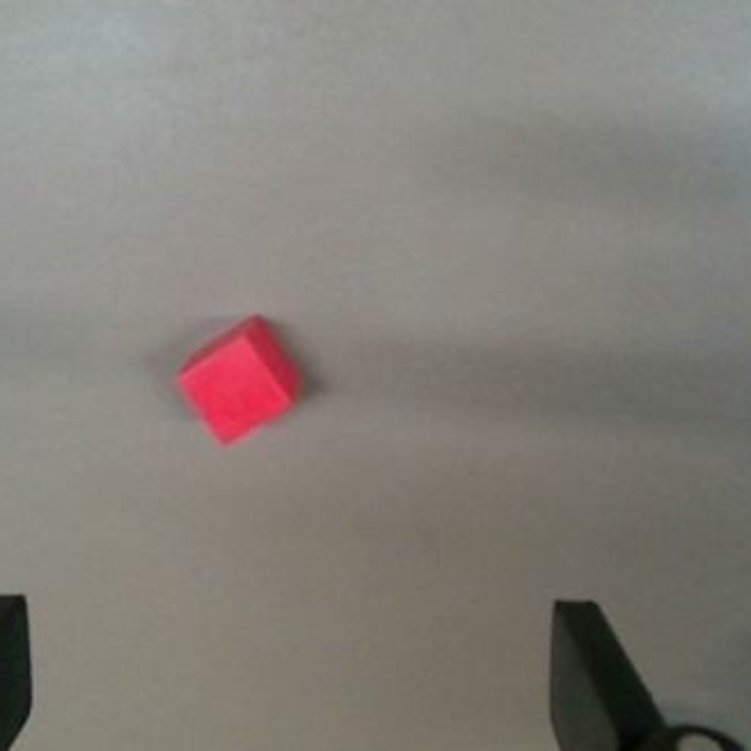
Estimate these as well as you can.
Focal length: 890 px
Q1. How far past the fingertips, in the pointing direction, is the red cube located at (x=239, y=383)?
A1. approx. 18.8 centimetres

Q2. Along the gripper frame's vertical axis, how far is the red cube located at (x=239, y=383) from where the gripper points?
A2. up: 2.1 centimetres

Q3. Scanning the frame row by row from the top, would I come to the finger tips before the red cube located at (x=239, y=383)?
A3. no

